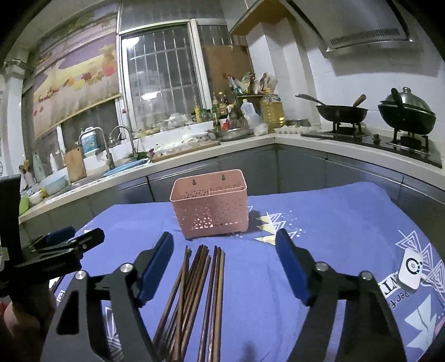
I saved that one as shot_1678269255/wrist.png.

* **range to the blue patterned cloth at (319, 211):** 15.2 inches.
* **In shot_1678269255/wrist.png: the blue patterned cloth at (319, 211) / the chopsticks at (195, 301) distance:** 13.9 inches.
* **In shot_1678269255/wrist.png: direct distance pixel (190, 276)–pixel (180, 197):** 8.1 inches.
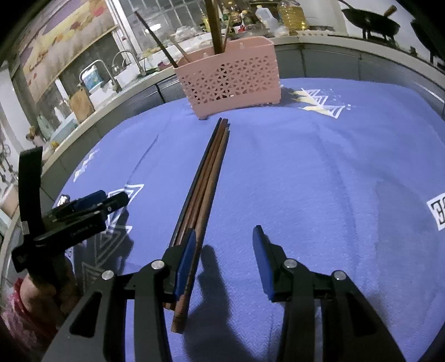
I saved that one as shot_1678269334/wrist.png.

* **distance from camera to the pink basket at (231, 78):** 8.8 inches.
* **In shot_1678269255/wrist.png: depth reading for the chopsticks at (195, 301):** 8.9 inches.
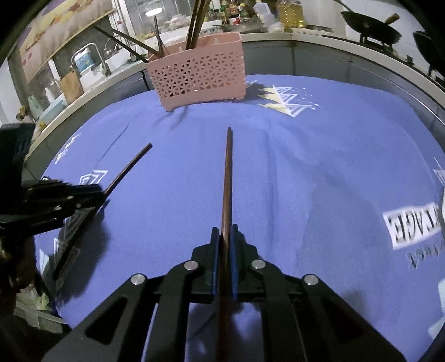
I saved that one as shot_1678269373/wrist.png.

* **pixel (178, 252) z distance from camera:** 5.0 inches.
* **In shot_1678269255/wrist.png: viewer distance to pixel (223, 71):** 50.3 inches.
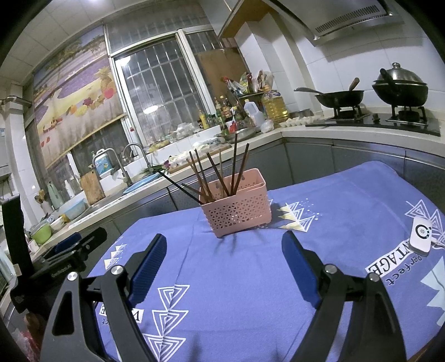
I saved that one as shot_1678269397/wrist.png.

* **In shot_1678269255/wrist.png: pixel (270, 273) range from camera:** 10.2 inches.
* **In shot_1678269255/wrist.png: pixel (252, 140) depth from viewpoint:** 37.3 inches.
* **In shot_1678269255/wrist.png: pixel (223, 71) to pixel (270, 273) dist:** 62.5 inches.
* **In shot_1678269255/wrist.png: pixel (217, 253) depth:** 12.8 inches.
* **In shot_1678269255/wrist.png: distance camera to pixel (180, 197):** 16.7 inches.
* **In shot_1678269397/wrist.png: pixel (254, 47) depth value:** 41.9 inches.
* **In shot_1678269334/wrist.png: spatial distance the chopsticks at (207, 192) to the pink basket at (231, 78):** 7.3 inches.
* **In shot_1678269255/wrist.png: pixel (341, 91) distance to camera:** 32.2 inches.
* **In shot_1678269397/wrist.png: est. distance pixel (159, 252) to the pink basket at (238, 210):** 12.2 inches.
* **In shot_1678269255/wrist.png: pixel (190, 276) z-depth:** 11.0 inches.
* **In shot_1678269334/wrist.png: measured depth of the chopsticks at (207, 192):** 6.4 inches.
